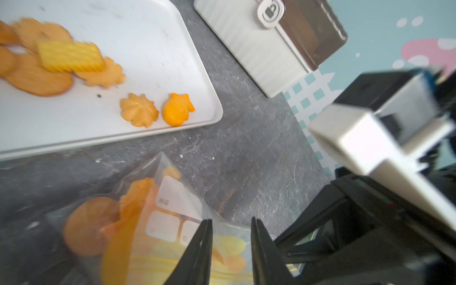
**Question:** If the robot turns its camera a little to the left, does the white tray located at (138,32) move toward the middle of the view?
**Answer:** yes

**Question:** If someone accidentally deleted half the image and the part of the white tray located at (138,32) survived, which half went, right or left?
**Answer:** right

